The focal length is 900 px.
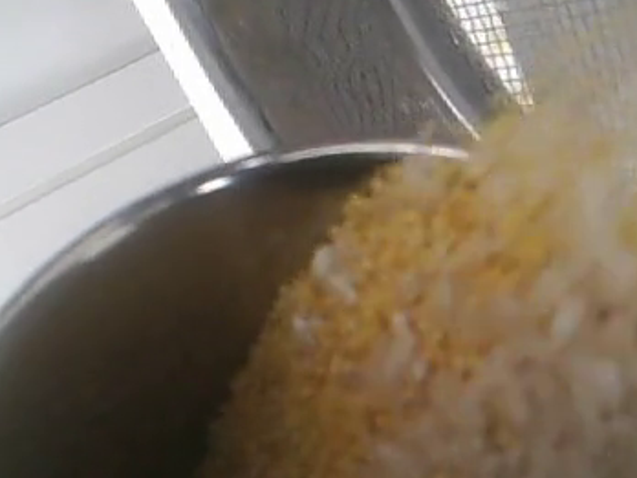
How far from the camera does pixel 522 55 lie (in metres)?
0.172

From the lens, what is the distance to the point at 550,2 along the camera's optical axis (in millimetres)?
164

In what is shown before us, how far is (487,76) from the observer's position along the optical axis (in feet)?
0.566

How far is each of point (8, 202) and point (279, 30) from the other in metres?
0.665

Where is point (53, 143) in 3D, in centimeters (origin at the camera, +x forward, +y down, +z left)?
(79.3, -8.2, 22.7)

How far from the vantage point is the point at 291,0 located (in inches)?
6.43

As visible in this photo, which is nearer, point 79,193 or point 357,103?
point 357,103

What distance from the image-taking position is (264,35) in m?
0.160

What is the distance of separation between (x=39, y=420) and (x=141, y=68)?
76.5 cm

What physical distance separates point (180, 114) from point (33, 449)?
2.517 ft

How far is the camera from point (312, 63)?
0.165 m

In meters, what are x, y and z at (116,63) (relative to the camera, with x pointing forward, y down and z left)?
(0.816, -0.156, 0.179)

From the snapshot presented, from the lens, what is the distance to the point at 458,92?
0.173m

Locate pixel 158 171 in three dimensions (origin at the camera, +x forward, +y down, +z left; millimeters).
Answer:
(831, -62, 145)

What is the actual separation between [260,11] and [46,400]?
0.292 ft

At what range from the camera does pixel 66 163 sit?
2.616 feet

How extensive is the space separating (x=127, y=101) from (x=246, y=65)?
68.7 centimetres

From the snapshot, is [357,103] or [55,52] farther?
[55,52]

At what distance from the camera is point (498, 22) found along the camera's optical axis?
0.172 metres

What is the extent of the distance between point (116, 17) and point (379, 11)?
689 millimetres
